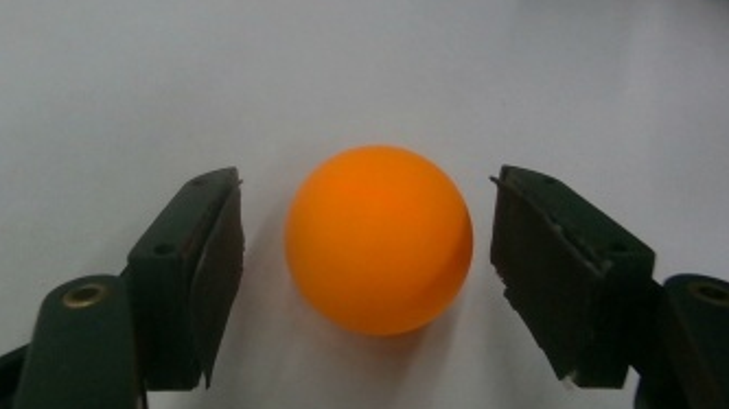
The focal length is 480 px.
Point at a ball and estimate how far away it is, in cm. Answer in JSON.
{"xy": [377, 239], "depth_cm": 8.9}
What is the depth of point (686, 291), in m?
0.063
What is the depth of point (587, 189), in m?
0.145
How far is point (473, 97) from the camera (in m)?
0.161
